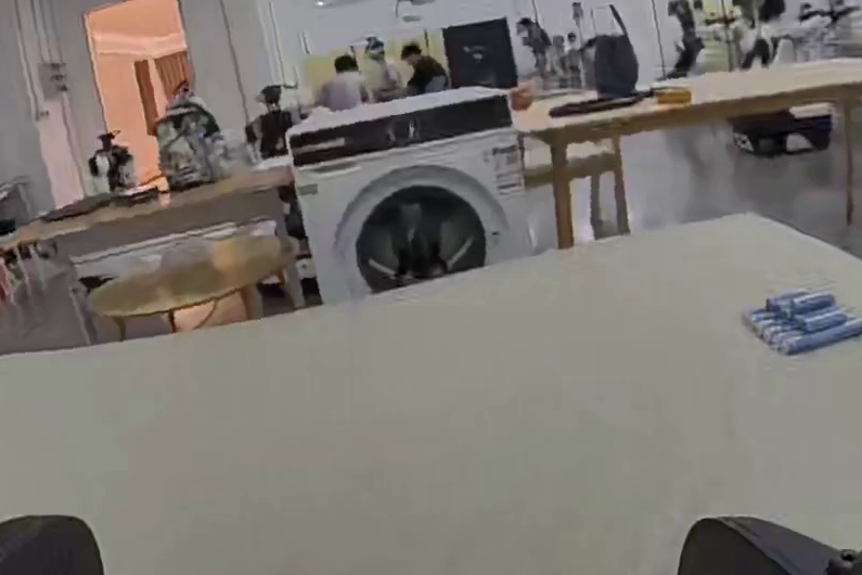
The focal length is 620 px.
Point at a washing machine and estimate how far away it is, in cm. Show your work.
Position in the image: (413, 187)
Endpoints: (300, 210), (522, 174)
Apparent size = sqrt((522 - 300)^2 + (210 - 174)^2) = 225 px
True size ≈ 59.0 cm
Distance from the camera = focal length * true size / apparent size = 620 * 59.0 / 225 = 162.6 cm
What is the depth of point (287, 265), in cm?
194.4
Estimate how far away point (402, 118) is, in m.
1.55
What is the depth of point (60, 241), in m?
1.68
